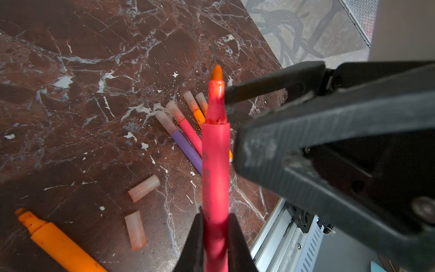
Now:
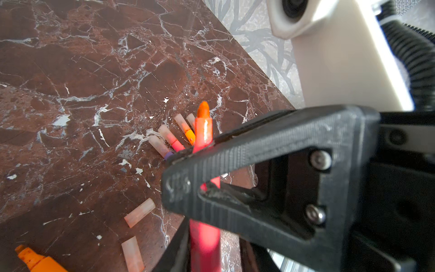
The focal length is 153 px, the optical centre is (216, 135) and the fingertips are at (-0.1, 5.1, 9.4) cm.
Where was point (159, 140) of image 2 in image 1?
[166, 116]
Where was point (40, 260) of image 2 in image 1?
[42, 225]
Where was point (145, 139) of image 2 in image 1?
[152, 114]
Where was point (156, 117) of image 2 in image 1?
[164, 91]
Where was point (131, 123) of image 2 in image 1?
[138, 94]
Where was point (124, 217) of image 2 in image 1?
[128, 191]
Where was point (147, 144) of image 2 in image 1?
[154, 119]
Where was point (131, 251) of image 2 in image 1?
[134, 224]
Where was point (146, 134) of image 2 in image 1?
[153, 108]
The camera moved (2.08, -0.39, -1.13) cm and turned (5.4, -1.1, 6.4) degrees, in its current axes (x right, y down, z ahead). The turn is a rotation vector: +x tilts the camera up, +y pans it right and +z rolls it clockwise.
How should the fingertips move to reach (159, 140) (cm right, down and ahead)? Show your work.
Same point in image 1: (166, 116)
Lens distortion: small
Without the rotation = (166, 116) rotated by (-5.4, 1.1, -6.4) degrees = (169, 136)
Shift in x = 169 − 159 = 10 px
Pixels from centre = 169 − 216 = -47 px
Depth = (focal length × move right − pixels from centre × move ahead) / shift = (153 × 2.08 − (-47) × (-1.13)) / 10 = (318.24 − 53.11) / 10 = 265.13 / 10 = 26.5 cm
Right of the camera = (x − centre x) × depth / focal length = (159 − 216) × 26.5 / 153 = -9.9 cm
Down from the camera = (y − centre y) × depth / focal length = (140 − 135) × 26.5 / 153 = 0.9 cm
From the fingertips = (right, down, depth) − fingertips = (-9.9, 0.9, 26.5) − (-0.1, 5.1, 9.4) = (-9.8, -4.2, 17.1) cm
If I closed now, would that point be between the fingertips? no
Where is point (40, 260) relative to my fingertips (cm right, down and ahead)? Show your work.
Same point in image 1: (42, 225)
Lens distortion: small
Without the rotation = (42, 225) rotated by (-5.4, 1.1, -6.4) degrees = (49, 264)
Shift in x = 49 − 40 = 9 px, too small to triangulate
Depth by eye ≈ 14.8 cm
Right of the camera ≈ -17.1 cm
Down from the camera ≈ 11.3 cm
From the fingertips = (right, down, depth) − fingertips = (-17.1, 11.3, 14.8) − (-0.1, 5.1, 9.4) = (-17.0, 6.2, 5.4) cm
If I closed now, would that point be between the fingertips? no
